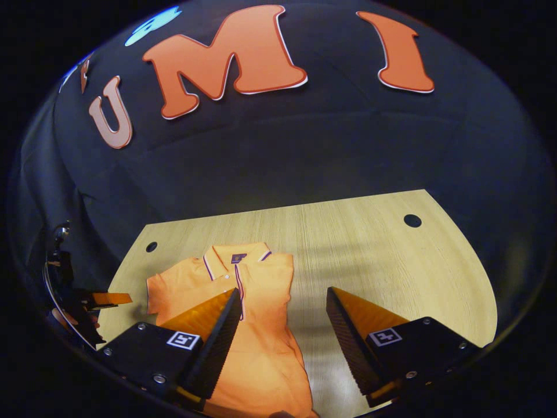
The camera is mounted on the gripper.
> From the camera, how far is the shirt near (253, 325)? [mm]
281mm.
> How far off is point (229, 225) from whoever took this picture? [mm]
561mm.
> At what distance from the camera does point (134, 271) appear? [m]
0.435m.
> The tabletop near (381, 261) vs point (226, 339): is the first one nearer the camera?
Nope.
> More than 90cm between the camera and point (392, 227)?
Nope.
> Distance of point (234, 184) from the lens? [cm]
53.6cm.
